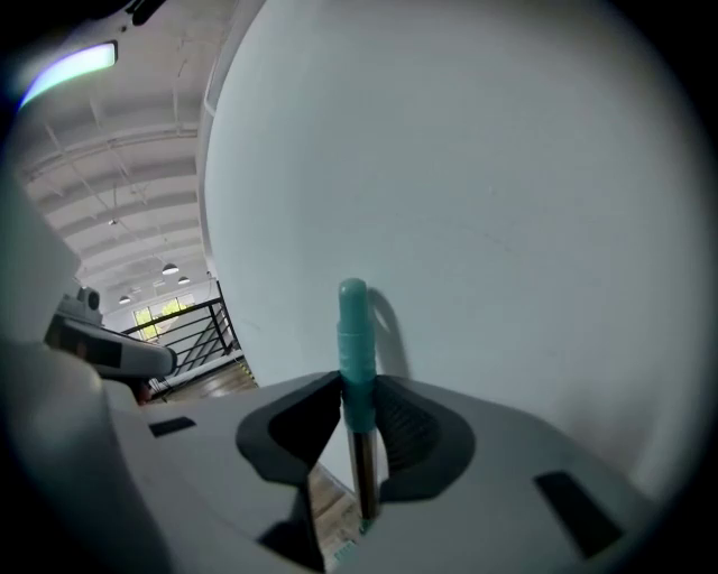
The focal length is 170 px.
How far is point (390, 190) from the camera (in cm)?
8.0
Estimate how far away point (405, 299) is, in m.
0.09
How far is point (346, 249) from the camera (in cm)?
11.3
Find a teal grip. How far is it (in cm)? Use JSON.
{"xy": [355, 330], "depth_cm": 9.7}
